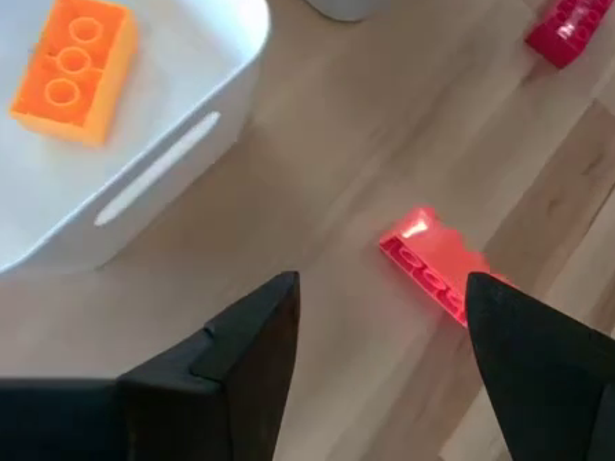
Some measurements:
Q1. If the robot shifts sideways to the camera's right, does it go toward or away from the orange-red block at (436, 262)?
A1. toward

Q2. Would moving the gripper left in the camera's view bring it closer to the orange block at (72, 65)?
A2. yes

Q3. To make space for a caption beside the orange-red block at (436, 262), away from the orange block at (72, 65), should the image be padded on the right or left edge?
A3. right

